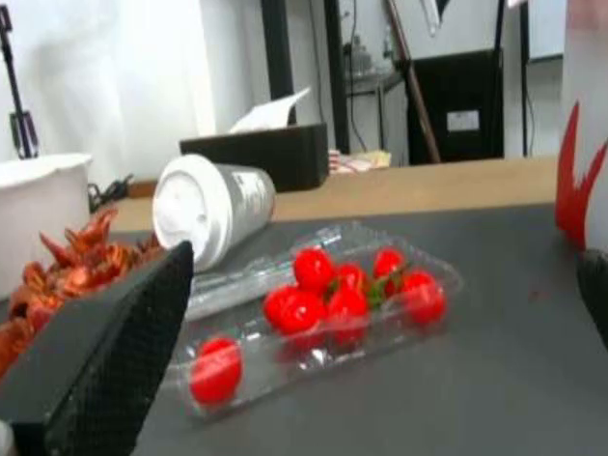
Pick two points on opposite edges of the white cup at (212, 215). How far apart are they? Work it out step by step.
True span ≈ 12.6 cm
Edge pixels: (153, 202), (261, 227)
Apparent span = sqrt((261 - 153)^2 + (227 - 202)^2) = 111 px
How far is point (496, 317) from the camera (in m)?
0.340
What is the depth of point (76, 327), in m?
0.087
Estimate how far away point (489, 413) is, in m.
0.252
